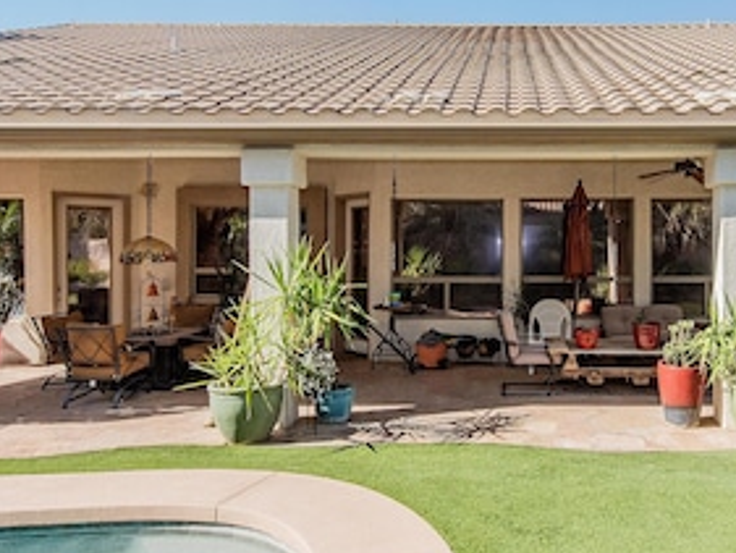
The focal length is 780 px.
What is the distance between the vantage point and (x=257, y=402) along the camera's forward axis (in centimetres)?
812

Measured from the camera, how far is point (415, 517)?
5.75 meters

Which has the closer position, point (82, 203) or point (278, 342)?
point (278, 342)

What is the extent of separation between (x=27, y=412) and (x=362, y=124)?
549cm

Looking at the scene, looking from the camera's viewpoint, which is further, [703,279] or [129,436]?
[703,279]

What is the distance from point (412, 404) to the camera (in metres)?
9.94

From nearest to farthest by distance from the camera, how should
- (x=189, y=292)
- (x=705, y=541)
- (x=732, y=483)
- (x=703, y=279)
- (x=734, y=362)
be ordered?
1. (x=705, y=541)
2. (x=732, y=483)
3. (x=734, y=362)
4. (x=703, y=279)
5. (x=189, y=292)

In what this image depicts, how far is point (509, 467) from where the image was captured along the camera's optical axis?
696 cm

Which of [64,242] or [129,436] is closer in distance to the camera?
[129,436]

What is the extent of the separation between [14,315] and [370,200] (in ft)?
20.5

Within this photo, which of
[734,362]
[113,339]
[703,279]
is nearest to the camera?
[734,362]

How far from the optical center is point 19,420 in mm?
9842

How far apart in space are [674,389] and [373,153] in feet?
13.7

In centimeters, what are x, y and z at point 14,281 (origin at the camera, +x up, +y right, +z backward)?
(-5, -582, -1447)

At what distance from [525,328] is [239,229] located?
225 inches

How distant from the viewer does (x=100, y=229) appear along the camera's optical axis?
14852 millimetres

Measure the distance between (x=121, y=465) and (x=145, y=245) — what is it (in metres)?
4.83

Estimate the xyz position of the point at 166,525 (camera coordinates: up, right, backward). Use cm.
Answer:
(-181, -142, -617)

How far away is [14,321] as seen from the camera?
14.3m

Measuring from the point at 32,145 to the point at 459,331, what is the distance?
7.21 metres

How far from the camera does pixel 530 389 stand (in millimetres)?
10598

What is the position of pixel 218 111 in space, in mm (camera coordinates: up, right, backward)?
(1695, -1460, -8294)

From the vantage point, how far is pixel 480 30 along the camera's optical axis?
1723cm
